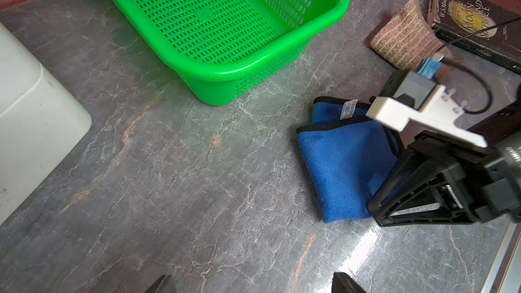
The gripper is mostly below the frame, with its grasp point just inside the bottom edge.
Q1. What's the spacing between the jaw tips and the blue dishcloth seen at column 340, row 166? I need it in m.
A1. 0.213 meters

Q2. From the wrist camera, does the white tag seen at column 348, row 108 show up left or right of the gripper?
A2. right

Q3. In the direction the gripper is pointing, how far off is the white tag seen at column 348, row 108? I need it in m.
A3. 0.240 meters

